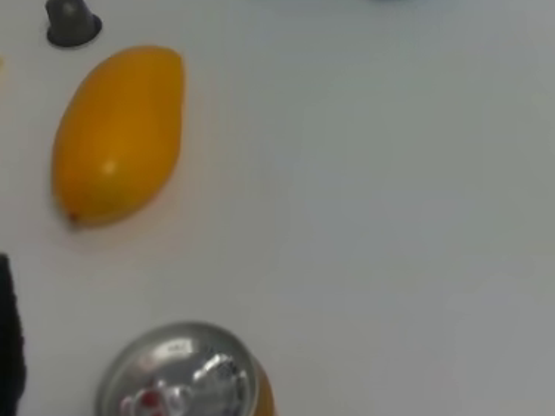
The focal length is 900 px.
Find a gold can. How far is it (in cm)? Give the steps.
Pixel: (188, 394)
Edges: (99, 384), (269, 384)
Apparent size = 269 − 99 = 170 px
Real size ≈ 6.1 cm
Distance = focal length × real size / apparent size = 900 × 6.1 / 170 = 32.3 cm
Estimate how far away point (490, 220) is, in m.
0.490
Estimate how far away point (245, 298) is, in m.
0.457
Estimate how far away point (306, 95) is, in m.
0.558
